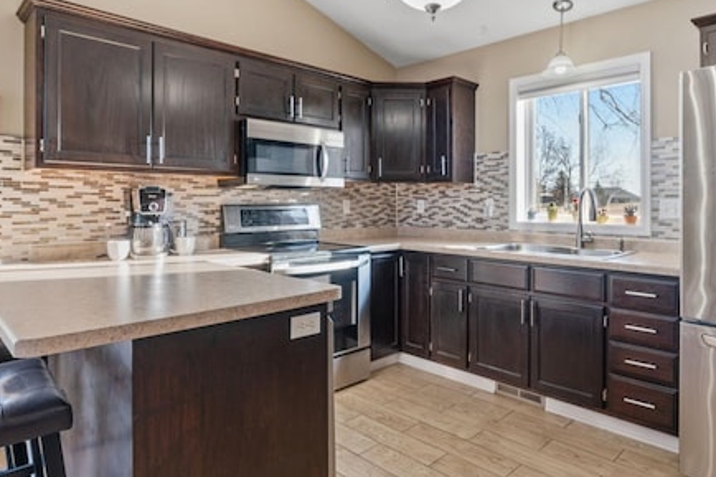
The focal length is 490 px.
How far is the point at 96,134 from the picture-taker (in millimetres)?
2614

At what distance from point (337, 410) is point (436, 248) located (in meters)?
1.21

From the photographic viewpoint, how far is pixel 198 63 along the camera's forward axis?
2944 mm

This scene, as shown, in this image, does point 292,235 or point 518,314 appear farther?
point 292,235

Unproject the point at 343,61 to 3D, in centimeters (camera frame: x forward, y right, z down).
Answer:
(408, -11, -150)

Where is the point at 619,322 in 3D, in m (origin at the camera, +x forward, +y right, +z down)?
(2.53, 1.39, 0.44)

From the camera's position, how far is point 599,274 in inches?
102

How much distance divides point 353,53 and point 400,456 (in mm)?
3148

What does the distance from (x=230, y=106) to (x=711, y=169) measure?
103 inches

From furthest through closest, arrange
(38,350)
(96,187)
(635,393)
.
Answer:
1. (96,187)
2. (635,393)
3. (38,350)

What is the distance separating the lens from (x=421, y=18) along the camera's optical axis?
364 cm

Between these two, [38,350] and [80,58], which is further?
[80,58]

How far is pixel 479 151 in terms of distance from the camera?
393 centimetres

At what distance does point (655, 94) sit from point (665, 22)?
447mm

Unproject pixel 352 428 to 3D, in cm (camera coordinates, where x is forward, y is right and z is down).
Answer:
(280, -2, 103)

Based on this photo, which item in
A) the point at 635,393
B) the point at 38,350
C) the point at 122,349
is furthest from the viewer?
the point at 635,393

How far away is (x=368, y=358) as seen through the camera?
351 centimetres

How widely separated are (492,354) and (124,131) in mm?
2537

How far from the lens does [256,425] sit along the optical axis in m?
1.59

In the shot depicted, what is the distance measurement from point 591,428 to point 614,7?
2.62 meters

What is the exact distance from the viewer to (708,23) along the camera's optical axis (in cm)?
215

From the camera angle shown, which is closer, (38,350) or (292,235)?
(38,350)

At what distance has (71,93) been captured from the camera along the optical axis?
8.28 feet
